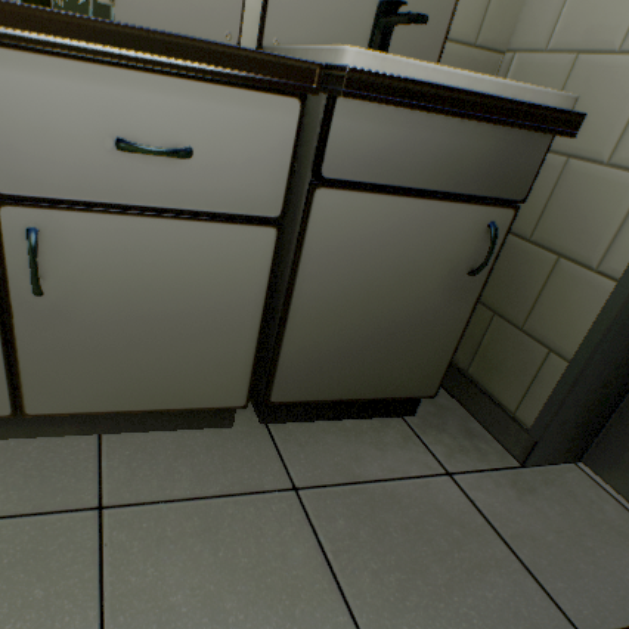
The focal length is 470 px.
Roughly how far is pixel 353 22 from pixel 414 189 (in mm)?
662

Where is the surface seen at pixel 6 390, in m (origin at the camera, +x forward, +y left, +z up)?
(1.03, 0.74, -0.18)

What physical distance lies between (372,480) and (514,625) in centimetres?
46

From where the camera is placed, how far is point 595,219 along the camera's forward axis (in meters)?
1.45

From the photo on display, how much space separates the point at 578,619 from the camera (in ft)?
3.54

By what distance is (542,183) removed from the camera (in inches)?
63.7

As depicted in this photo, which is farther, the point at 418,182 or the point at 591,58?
the point at 591,58

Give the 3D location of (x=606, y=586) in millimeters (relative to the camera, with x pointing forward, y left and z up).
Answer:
(1190, -708, -674)

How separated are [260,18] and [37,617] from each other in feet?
5.21

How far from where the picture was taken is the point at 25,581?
2.67ft

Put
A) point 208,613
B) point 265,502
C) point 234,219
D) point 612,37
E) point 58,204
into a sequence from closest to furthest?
point 208,613
point 58,204
point 234,219
point 265,502
point 612,37

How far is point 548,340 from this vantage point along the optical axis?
1548 mm

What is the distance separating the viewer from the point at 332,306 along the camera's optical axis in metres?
1.29

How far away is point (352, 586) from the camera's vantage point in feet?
3.28

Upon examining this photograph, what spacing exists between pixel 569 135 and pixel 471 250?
32cm

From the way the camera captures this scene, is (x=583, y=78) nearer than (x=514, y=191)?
No

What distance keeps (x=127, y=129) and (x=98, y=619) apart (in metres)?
0.94

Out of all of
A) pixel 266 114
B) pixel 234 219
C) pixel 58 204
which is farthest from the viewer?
pixel 234 219

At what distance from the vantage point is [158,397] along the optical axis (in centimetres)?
120

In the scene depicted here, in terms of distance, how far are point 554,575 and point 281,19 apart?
65.0 inches

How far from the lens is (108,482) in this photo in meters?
1.09

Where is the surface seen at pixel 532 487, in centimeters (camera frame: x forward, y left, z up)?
(148, -65, -53)

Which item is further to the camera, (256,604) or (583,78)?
(583,78)
